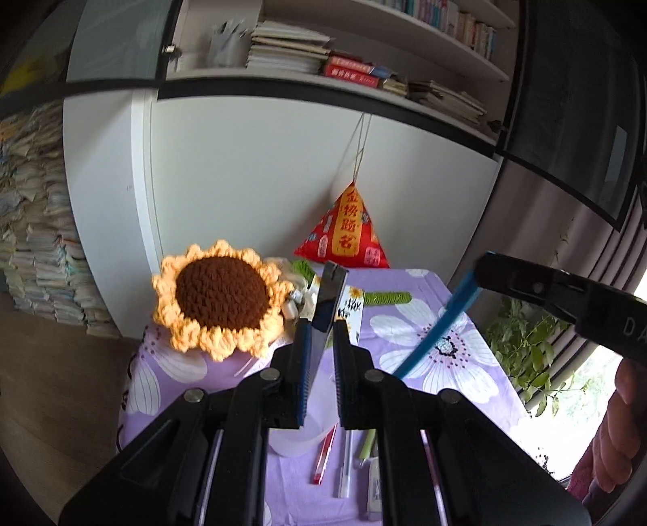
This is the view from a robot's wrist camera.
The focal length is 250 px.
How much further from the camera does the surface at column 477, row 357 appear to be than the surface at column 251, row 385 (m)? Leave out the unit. 0.293
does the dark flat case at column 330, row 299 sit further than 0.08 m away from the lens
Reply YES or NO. YES
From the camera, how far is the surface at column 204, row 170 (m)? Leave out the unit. 0.503
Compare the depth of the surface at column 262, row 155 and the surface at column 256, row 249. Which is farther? surface at column 256, row 249
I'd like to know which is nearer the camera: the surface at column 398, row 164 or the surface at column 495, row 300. surface at column 398, row 164
